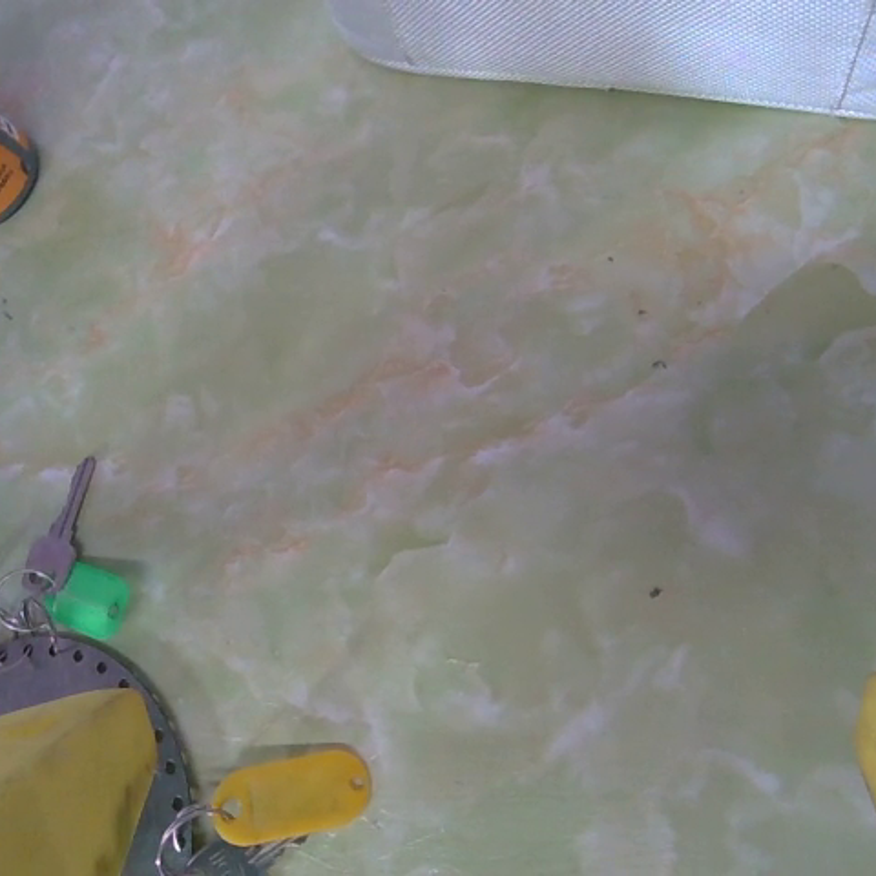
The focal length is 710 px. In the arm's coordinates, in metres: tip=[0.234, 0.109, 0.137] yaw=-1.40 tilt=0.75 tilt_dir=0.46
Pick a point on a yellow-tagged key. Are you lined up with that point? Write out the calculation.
Yellow-tagged key: at (291, 798)
Spot straight below the gripper: (610, 672)
Gap right in the picture ≈ -0.098 m
Gap up in the picture ≈ -0.035 m
Picture right, in the arm's axes = (cos(yaw), sin(yaw)) = (cos(-1.40), sin(-1.40)) = (0.170, -0.985)
Picture up, in the arm's axes = (-sin(yaw), cos(yaw)) = (0.985, 0.170)
Move = gap right × picture right + gap up × picture up = -0.098 × (0.170, -0.985) + (-0.035) × (0.985, 0.170) = (-0.051, 0.091) m
Target = tip + move = (0.234, 0.109) + (-0.051, 0.091) = (0.183, 0.200) m
Distance to move = √((-0.051)² + 0.091²) = 0.104 m
Lined up (within 0.02 m)? 0.104 ≥ 0.02, so no
